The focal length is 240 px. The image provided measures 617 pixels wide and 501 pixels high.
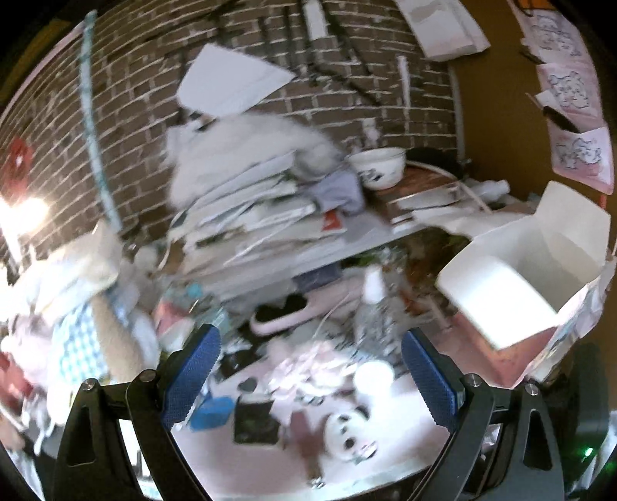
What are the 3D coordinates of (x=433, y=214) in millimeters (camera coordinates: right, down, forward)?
(220, -86, 372)

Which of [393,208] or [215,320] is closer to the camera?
[215,320]

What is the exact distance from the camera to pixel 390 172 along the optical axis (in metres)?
0.380

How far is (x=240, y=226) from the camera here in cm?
39.9

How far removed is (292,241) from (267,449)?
0.309 meters

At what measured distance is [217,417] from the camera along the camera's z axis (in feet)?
0.784

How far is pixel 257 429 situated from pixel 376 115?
783 millimetres

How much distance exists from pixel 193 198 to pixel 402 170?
40.2cm

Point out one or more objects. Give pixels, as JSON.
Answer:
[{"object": "open pink cartoon-printed paper box", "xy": [513, 285]}]

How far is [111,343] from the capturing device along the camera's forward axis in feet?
0.573

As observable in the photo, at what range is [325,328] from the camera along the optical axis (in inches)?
13.86

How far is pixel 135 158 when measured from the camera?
516mm

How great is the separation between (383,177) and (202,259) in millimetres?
357

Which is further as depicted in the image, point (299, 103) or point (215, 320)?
point (299, 103)

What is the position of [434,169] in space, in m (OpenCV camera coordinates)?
(0.264, -0.195, 0.418)

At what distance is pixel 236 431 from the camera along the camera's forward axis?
210 millimetres

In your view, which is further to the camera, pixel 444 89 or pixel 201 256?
pixel 444 89

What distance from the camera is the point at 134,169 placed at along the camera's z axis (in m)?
0.532
